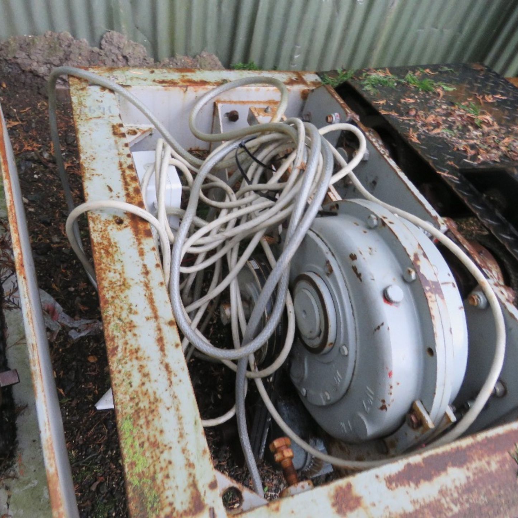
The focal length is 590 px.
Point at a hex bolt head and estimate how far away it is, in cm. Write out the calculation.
Pixel: (285, 458)
Endpoints: (278, 439), (293, 484)
Size in pixels = sqrt((293 - 278)**2 + (484 - 439)**2) = 47 px
Actual size ~ 7.5 cm
Distance = focal length * actual size / size in pixels = 590 * 7.5 / 47 = 94.1 cm
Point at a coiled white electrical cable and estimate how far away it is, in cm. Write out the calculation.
Pixel: (249, 233)
Endpoints: (70, 67), (450, 440)
Size in pixels = sqrt((450 - 70)**2 + (440 - 67)**2) = 532 px
Actual size ~ 91.2 cm
Distance = focal length * actual size / size in pixels = 590 * 91.2 / 532 = 101.1 cm
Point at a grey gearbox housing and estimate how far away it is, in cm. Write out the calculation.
Pixel: (375, 324)
Endpoints: (360, 199), (402, 446)
Size in pixels = sqrt((402 - 360)**2 + (446 - 199)**2) = 251 px
Actual size ~ 37.0 cm
Distance = focal length * actual size / size in pixels = 590 * 37.0 / 251 = 87.0 cm
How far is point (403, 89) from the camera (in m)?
1.264
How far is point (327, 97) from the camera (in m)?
1.256
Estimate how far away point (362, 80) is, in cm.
127.4
